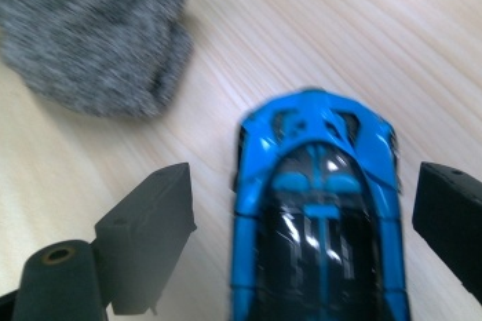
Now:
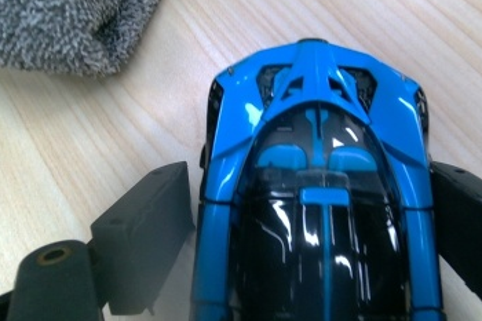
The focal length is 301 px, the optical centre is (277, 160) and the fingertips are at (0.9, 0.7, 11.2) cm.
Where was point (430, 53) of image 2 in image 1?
[405, 93]
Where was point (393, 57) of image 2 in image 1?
[376, 97]
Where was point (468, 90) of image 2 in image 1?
[436, 124]
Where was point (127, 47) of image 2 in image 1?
[168, 94]
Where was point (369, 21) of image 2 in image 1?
[358, 68]
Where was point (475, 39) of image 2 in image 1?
[443, 83]
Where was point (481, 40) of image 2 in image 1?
[447, 84]
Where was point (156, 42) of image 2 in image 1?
[188, 87]
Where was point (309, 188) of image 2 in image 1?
[310, 205]
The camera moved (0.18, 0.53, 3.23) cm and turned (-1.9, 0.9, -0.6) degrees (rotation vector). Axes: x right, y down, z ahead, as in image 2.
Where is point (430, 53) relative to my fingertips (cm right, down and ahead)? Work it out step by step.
In image 1: (405, 93)
Lens distortion: small
Without the rotation = (405, 93) rotated by (1.9, -0.9, 0.6) degrees = (401, 84)
Parallax in y = 84 - 53 = 31 px
Pixels from centre = 84 - 160 = -76 px
Depth = (focal length × move down - pixels from centre × move ahead) / parallax = (301 × 0.53 - (-76) × 3.23) / 31 = (159.53 - (-245.48)) / 31 = 405.01 / 31 = 13.1 cm
Right of the camera = (x - centre x) × depth / focal length = (430 - 277) × 13.1 / 301 = 6.7 cm
Down from the camera = (y - centre y) × depth / focal length = (53 - 160) × 13.1 / 301 = -4.7 cm
Offset = (right, down, depth) - fingertips = (6.7, -4.7, 13.1) - (0.9, 0.7, 11.2) = (5.8, -5.4, 1.9) cm
Between the fingers? no
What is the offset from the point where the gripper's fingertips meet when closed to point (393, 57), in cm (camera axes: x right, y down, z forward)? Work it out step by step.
In image 1: (376, 97)
Lens distortion: small
Without the rotation = (376, 97) rotated by (1.9, -0.9, 0.6) degrees = (372, 88)
Parallax in y = 88 - 57 = 31 px
Pixels from centre = 88 - 160 = -72 px
Depth = (focal length × move down - pixels from centre × move ahead) / parallax = (301 × 0.53 - (-72) × 3.23) / 31 = (159.53 - (-232.56)) / 31 = 392.09 / 31 = 12.6 cm
Right of the camera = (x - centre x) × depth / focal length = (393 - 277) × 12.6 / 301 = 4.9 cm
Down from the camera = (y - centre y) × depth / focal length = (57 - 160) × 12.6 / 301 = -4.3 cm
Offset = (right, down, depth) - fingertips = (4.9, -4.3, 12.6) - (0.9, 0.7, 11.2) = (4.0, -5.0, 1.4) cm
Between the fingers? no
